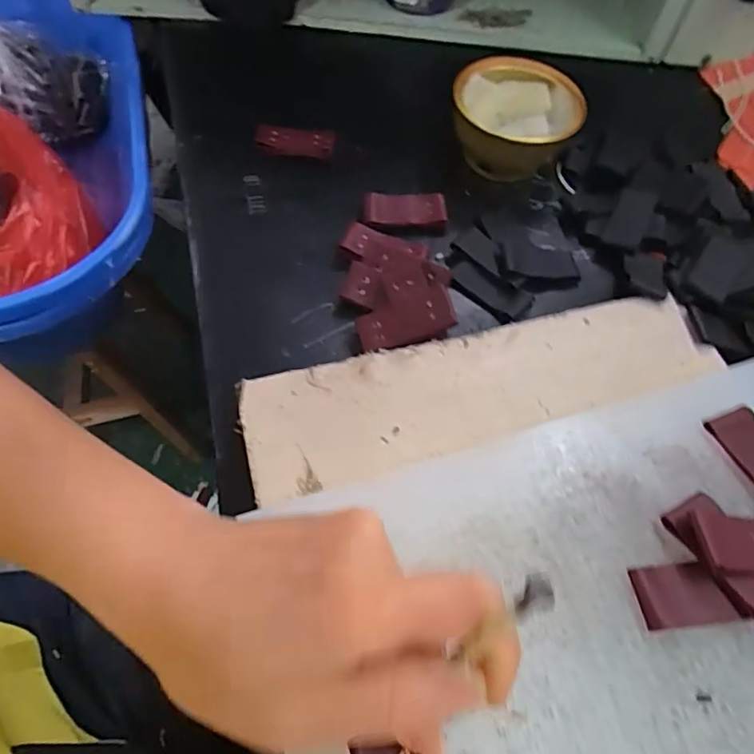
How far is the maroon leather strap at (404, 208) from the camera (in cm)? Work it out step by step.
Opposite edges: (362, 210), (447, 210)
Physical span: about 6.4 cm
Span in the image = 447 - 362 = 85 px
Focal length: about 540 px
Depth = focal length * physical span / span in the image = 540 * 6.4 / 85 = 40.7 cm
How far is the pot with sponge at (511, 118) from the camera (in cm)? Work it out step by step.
Opposite edges: (453, 116), (587, 116)
Physical span: about 10.8 cm
Span in the image = 587 - 453 = 134 px
Depth = focal length * physical span / span in the image = 540 * 10.8 / 134 = 43.5 cm
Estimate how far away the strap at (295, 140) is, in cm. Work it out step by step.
Opposite edges: (254, 138), (334, 146)
Physical span: about 6.6 cm
Span in the image = sqrt((334 - 254)^2 + (146 - 138)^2) = 80 px
Depth = focal length * physical span / span in the image = 540 * 6.6 / 80 = 44.5 cm
